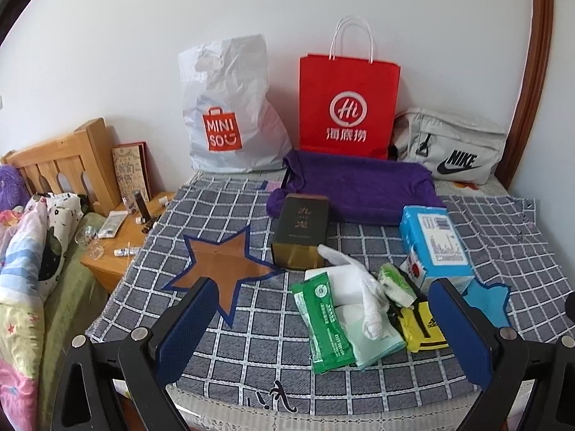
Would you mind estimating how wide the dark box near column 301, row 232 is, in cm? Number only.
8.0
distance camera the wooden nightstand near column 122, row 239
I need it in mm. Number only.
600
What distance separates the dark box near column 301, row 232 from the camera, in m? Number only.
0.369
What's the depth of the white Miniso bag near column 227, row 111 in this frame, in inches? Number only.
18.2
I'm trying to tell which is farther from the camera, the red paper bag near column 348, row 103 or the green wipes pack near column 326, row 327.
red paper bag
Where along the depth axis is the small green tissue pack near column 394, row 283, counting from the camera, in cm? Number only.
29.9
